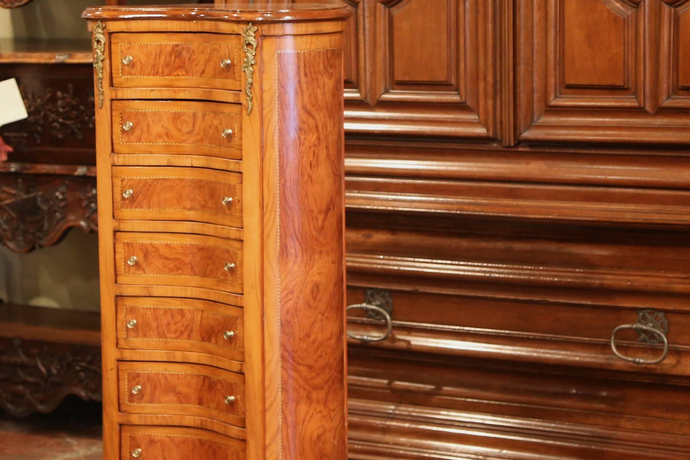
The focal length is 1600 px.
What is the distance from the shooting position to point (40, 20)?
5282 mm

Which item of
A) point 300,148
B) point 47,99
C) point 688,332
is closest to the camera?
point 300,148

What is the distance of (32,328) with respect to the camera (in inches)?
189

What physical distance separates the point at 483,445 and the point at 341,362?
2.52 ft

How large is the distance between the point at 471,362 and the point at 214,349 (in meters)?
0.94

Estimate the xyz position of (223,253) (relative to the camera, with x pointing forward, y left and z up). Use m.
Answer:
(3.18, 0.24, -0.05)

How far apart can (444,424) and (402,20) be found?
1.00 meters

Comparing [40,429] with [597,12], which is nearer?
[597,12]

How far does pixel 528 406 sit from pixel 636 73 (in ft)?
2.72

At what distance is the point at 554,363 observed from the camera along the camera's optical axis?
3830 mm

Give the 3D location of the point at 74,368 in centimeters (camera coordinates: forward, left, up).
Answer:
(458, 78, -40)

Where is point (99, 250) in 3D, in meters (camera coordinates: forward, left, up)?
(3.83, 0.59, -0.05)

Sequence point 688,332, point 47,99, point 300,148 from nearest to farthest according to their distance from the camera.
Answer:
1. point 300,148
2. point 688,332
3. point 47,99

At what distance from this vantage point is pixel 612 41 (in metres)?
3.71

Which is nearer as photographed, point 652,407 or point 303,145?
point 303,145

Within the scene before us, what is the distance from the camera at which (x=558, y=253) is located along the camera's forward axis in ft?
12.5

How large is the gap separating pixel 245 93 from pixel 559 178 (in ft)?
3.26

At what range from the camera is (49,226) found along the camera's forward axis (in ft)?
15.1

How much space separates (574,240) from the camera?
379cm

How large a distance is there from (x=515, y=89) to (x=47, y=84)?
1398mm

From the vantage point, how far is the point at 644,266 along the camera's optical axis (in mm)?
3722

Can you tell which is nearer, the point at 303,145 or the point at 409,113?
the point at 303,145

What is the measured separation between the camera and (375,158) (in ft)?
13.2
